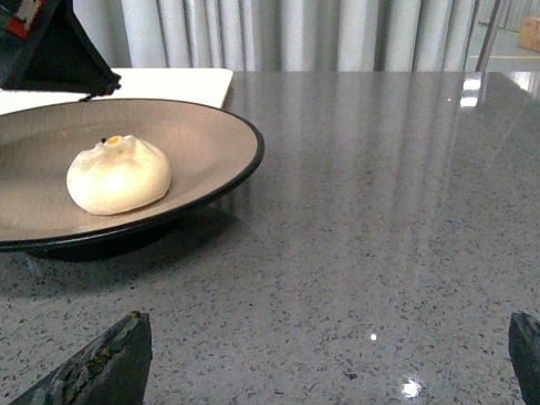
Where should a robot be, right or left of the round white steamed bun at (121, 176), to push it away from the side edge of the picture it's nearest? Return JSON.
=> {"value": "left"}
Which vertical edge of the picture, right or left, is furthest from the beige plate at (0, 198)? Return JSON.
=> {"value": "right"}
